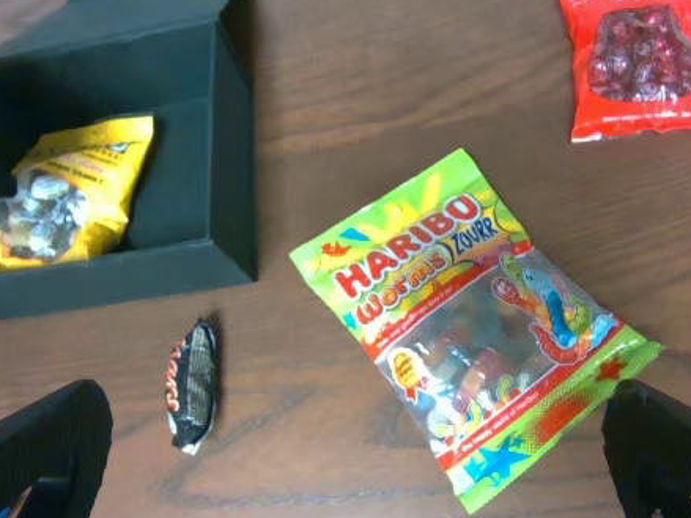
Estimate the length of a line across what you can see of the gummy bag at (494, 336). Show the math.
Real size ≈ 18.0 cm
Edge pixels: (388, 194), (564, 429)
Apparent size = √((564 − 388)² + (429 − 194)²) = 294 px
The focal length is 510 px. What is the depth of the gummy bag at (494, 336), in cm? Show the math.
Depth = focal length × real size ÷ apparent size = 510 × 18.0 ÷ 294 = 31.2 cm
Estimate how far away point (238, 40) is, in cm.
47.3
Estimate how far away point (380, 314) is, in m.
0.313
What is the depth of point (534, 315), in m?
0.299
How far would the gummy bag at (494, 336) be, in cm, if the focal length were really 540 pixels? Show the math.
Depth = focal length × real size ÷ apparent size = 540 × 18.0 ÷ 294 = 33.1 cm
